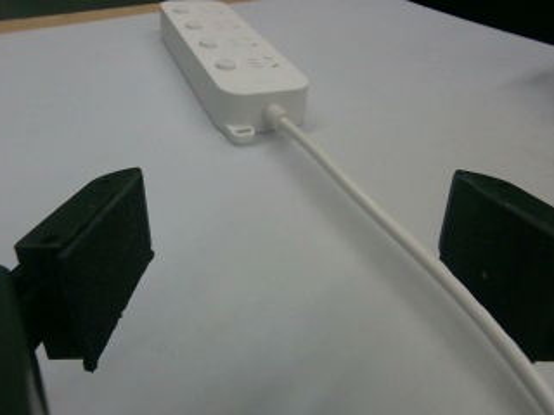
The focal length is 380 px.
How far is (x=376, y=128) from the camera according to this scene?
0.294 meters

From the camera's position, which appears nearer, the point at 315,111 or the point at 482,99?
the point at 315,111

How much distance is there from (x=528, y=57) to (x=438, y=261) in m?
0.428

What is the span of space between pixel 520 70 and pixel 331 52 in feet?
0.711

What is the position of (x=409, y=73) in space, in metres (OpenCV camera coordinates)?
(0.135, -0.137, 0.386)

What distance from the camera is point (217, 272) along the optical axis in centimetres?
17.7

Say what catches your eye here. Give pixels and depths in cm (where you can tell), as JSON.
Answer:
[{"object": "cable", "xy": [386, 227]}, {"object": "power strip", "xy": [232, 52], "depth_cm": 29.0}]

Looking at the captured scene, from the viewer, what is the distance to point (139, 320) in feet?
0.504

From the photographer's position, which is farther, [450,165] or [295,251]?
[450,165]

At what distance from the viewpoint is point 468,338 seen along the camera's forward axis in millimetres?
164

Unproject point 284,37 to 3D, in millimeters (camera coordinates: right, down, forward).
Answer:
(9, -195, 429)

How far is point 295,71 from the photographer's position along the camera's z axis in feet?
0.908

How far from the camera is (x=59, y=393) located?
0.130m

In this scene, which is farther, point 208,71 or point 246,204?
point 208,71

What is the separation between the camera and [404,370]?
0.150 meters

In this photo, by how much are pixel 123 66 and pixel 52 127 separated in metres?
0.104

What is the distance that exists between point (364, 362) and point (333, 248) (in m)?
0.061

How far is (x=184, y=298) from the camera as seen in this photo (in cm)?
16.4
